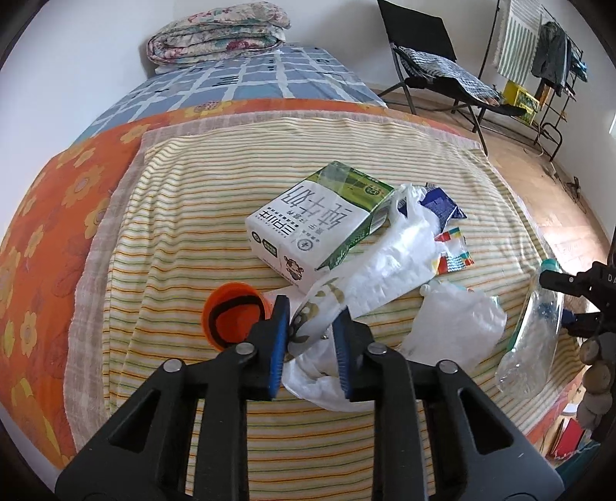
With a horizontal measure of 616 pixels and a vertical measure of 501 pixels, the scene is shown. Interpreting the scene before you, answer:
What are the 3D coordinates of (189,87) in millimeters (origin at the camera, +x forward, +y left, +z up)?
(573, 387, 504)

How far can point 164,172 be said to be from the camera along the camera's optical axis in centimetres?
23.9

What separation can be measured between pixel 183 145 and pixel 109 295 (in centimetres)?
22.1

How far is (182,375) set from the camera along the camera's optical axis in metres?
0.06

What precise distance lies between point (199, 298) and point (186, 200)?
111 millimetres

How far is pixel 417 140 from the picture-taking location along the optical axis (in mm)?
334

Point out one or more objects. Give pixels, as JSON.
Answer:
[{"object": "white plastic bag", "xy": [370, 270]}]

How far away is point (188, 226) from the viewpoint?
0.20 m

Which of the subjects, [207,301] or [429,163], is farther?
[429,163]

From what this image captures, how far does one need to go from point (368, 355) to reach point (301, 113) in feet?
1.19

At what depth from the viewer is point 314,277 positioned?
13.8 centimetres

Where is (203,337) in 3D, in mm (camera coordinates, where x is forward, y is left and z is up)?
(146, 74, -66)

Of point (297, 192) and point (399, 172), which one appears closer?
point (297, 192)

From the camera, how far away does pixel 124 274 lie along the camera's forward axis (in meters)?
0.16

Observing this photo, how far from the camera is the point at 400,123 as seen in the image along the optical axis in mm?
363

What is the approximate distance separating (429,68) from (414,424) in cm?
128.2

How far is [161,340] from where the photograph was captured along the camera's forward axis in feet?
0.45

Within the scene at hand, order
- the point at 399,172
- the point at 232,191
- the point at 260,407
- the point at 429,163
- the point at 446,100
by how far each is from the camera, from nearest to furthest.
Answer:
the point at 260,407
the point at 232,191
the point at 399,172
the point at 429,163
the point at 446,100
